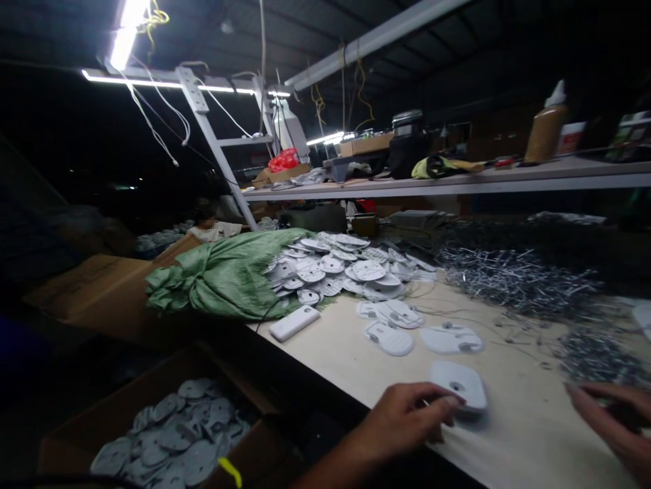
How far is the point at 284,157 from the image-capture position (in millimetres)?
916

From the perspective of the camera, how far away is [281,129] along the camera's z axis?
3.479ft

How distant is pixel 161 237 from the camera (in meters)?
3.078

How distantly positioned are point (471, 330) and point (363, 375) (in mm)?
297

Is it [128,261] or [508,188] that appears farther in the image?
[128,261]

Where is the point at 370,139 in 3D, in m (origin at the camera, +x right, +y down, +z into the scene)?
(0.129, -0.408, 0.644)

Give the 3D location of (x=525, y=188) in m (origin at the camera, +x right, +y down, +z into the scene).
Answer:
(0.406, -0.152, 0.468)

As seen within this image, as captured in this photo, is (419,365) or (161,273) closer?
(419,365)

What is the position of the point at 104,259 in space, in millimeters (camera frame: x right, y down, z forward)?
(-1126, 98, 1018)

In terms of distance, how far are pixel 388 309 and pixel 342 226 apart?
2.619 ft

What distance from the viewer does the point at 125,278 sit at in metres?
0.830

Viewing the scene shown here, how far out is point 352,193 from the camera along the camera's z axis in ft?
2.219

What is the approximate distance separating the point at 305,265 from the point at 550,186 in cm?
65.9

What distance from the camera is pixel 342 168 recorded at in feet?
2.275

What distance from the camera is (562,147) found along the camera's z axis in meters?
0.518

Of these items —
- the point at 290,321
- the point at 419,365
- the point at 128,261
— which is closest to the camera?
the point at 419,365

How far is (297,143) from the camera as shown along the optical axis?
45.06 inches

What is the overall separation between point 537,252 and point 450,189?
333 millimetres

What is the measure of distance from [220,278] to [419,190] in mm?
705

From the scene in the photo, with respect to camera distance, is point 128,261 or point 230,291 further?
point 128,261

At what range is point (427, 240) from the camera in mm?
1066

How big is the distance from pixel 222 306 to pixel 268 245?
31.0cm

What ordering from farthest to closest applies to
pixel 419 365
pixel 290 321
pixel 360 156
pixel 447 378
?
pixel 360 156 > pixel 290 321 > pixel 419 365 > pixel 447 378
